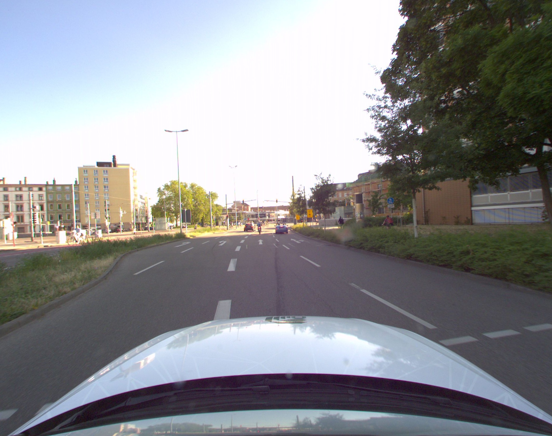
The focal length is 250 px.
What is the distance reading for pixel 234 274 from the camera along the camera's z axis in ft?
25.0

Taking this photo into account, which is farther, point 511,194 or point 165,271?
point 511,194

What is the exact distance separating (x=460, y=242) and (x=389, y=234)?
388 centimetres

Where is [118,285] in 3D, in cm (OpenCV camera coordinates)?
(-410, 173, 666)

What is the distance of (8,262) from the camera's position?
25.1 feet

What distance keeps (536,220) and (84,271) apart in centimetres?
3018

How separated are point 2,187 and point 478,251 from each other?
120 m

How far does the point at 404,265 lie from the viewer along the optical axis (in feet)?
26.8

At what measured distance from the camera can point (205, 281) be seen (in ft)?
22.4

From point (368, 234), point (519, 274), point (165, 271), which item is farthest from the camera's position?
point (368, 234)

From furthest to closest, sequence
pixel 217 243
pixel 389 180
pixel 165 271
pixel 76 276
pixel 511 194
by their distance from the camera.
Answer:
pixel 511 194 > pixel 217 243 > pixel 389 180 > pixel 165 271 > pixel 76 276

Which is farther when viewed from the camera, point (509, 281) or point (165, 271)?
point (165, 271)

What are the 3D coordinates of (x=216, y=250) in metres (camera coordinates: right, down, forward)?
(-3.46, 1.86, 14.76)

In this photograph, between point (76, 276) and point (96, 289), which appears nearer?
point (96, 289)

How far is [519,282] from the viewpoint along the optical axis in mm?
5187

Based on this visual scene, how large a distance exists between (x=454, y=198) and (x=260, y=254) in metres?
23.9

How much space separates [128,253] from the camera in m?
13.7

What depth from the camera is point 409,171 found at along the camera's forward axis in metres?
9.38

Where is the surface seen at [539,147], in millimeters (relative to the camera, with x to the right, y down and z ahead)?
(13920, -3659, 12936)

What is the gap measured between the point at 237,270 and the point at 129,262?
545 cm

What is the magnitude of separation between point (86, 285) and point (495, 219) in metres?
30.0

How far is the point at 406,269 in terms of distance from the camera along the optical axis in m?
7.60

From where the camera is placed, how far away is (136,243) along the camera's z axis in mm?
16303
